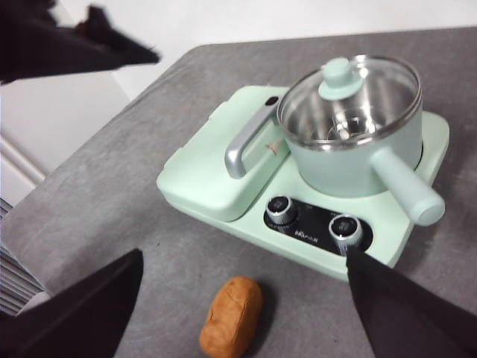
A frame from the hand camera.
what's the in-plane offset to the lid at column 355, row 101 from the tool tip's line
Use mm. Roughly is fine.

right by 129 millimeters, up by 13 millimeters

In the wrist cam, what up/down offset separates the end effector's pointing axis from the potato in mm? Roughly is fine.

down by 210 millimeters

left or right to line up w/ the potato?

left

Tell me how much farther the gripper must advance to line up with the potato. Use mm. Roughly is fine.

170 millimeters

